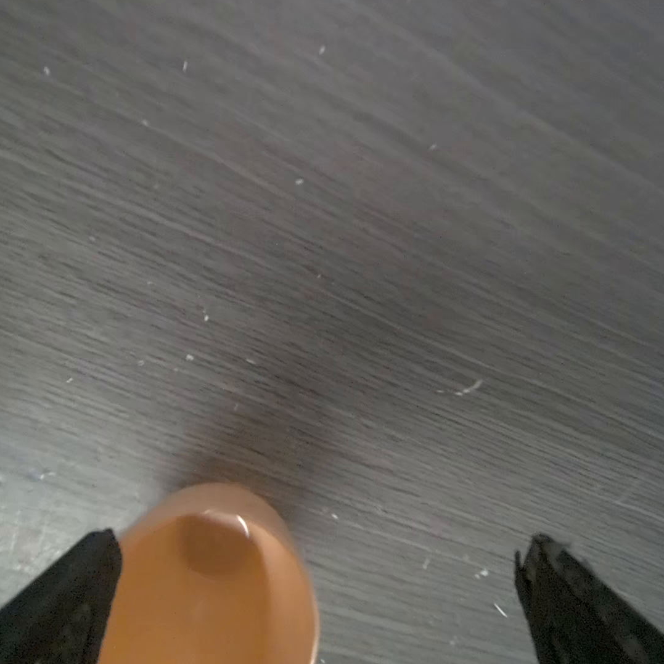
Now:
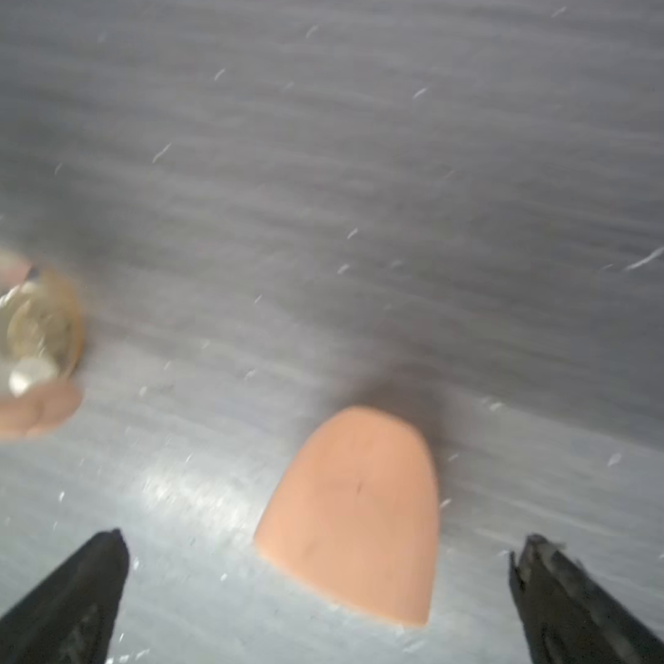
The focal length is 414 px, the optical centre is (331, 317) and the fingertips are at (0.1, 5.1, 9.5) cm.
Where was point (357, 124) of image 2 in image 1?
[225, 197]
